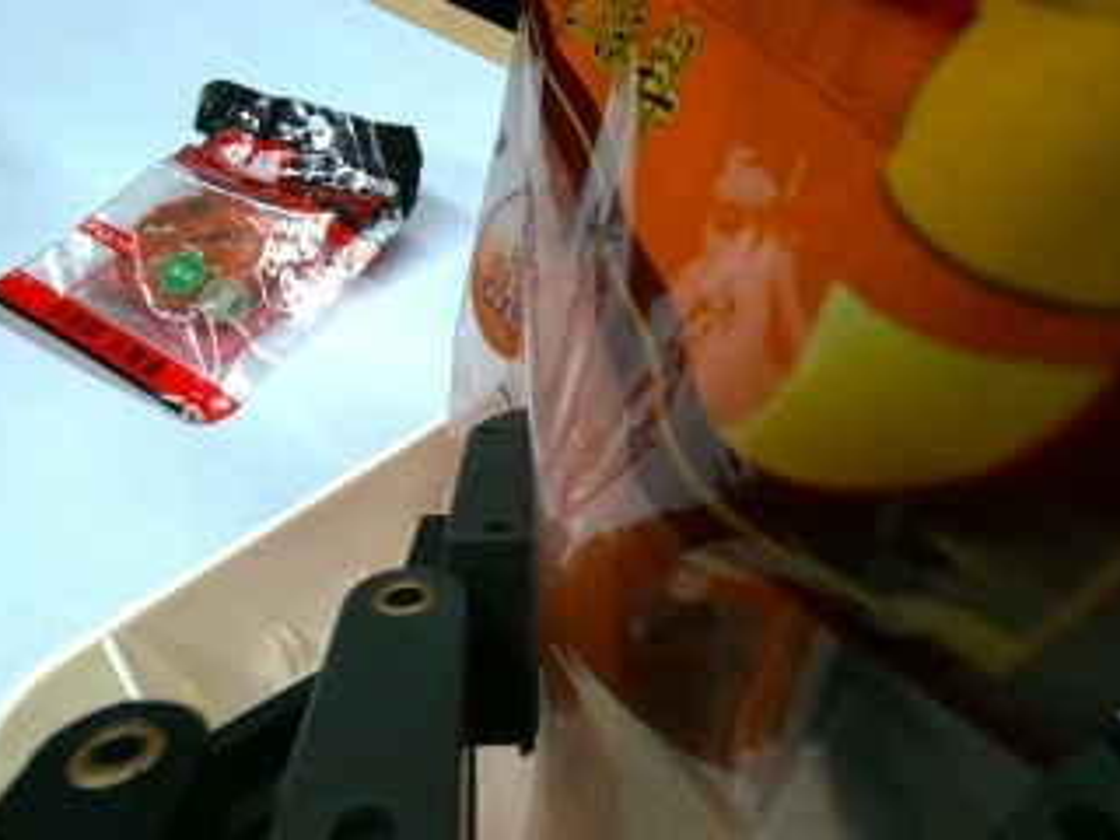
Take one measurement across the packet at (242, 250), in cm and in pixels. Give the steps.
Physical size ≈ 9.2 cm
Edges: (151, 165), (314, 318)
Size in the image = √((314 - 151)² + (318 - 165)²) = 224 px
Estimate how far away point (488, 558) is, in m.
0.084
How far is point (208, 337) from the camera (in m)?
0.276
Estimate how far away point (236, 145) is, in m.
0.337
